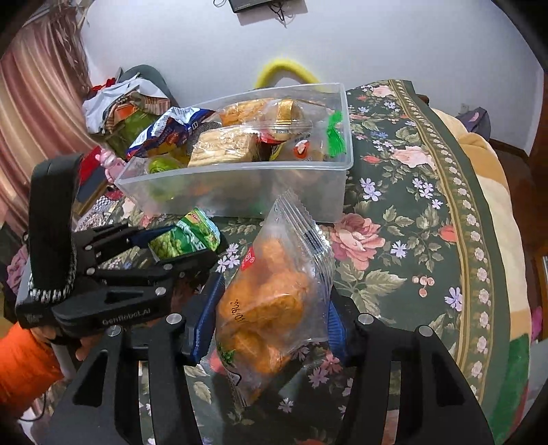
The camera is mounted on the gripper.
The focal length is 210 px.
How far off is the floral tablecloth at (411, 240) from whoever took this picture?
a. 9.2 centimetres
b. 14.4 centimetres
b
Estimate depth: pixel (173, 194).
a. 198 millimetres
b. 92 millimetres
a
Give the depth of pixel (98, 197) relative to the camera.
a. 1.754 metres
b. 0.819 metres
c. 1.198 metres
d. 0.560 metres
b
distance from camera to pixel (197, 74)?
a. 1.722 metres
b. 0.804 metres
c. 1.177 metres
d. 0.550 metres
c
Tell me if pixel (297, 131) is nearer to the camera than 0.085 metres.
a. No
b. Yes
a
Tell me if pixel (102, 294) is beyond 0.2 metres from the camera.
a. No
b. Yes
a
